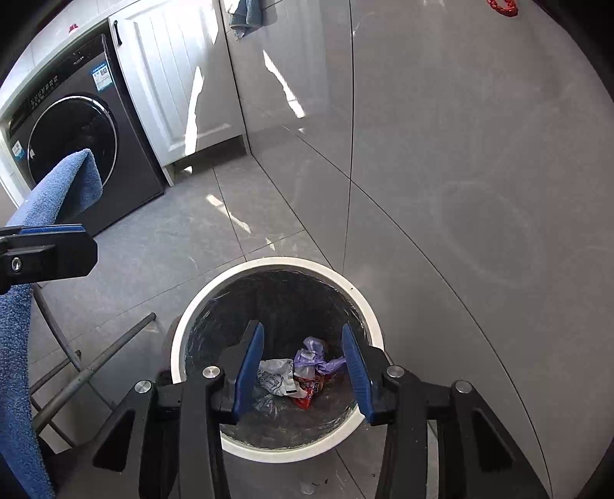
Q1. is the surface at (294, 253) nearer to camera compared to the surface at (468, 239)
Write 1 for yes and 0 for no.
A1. 0

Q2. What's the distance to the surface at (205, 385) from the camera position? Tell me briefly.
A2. Depth: 2.6 in.

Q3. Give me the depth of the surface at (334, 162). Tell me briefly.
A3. About 14.2 in from the camera.

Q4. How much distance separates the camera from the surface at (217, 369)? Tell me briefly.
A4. 2.9 in, roughly.

